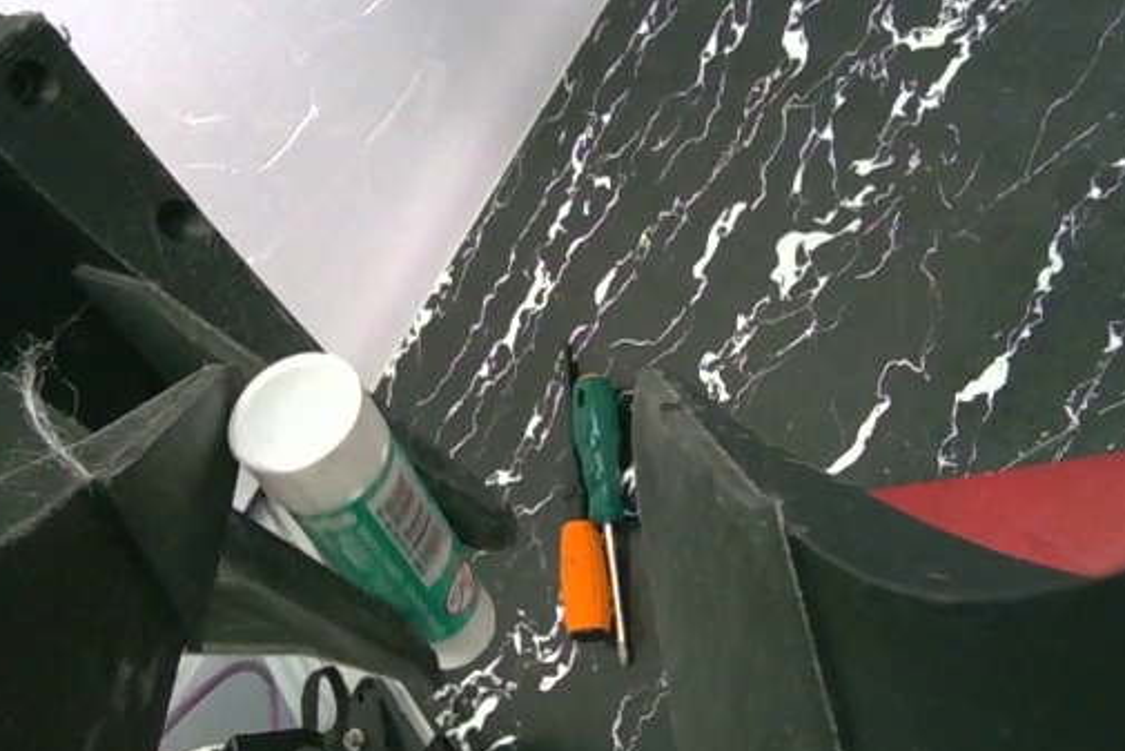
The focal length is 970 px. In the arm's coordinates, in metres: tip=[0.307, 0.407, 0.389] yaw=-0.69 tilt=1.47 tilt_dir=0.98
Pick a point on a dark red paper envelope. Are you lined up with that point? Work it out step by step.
Dark red paper envelope: at (1101, 511)
Spot straight below the gripper: (431, 389)
Offset right in the picture ≈ 0.018 m
Offset up in the picture ≈ 0.058 m (measured parallel to the ground, though from here the point appears below the landing spot)
Picture right, in the arm's axes = (cos(yaw), sin(yaw)) = (cos(-0.69), sin(-0.69)) = (0.771, -0.637)
Picture up, in the arm's axes = (-sin(yaw), cos(yaw)) = (0.637, 0.771)
Move = offset right · picture right + offset up · picture up = 0.018 · (0.771, -0.637) + 0.058 · (0.637, 0.771) = (0.051, 0.033) m
Target = tip + move = (0.307, 0.407) + (0.051, 0.033) = (0.358, 0.440) m
Distance to move = √(0.051² + 0.033²) = 0.061 m
Lined up (within 0.02 m)? 0.061 ≥ 0.02, so no
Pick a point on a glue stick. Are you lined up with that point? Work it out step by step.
Glue stick: at (312, 444)
Spot straight below the gripper: (431, 389)
Offset right in the picture ≈ -0.001 m
Offset up in the picture ≈ -0.015 m
Picture right, in the arm's axes = (cos(yaw), sin(yaw)) = (cos(-0.69), sin(-0.69)) = (0.771, -0.637)
Picture up, in the arm's axes = (-sin(yaw), cos(yaw)) = (0.637, 0.771)
Move = offset right · picture right + offset up · picture up = -0.001 · (0.771, -0.637) + (-0.015) · (0.637, 0.771) = (-0.010, -0.011) m
Target = tip + move = (0.307, 0.407) + (-0.010, -0.011) = (0.297, 0.396) m
Distance to move = √((-0.010)² + (-0.011)²) = 0.015 m
Lined up (within 0.02 m)? 0.015 < 0.02, so yes
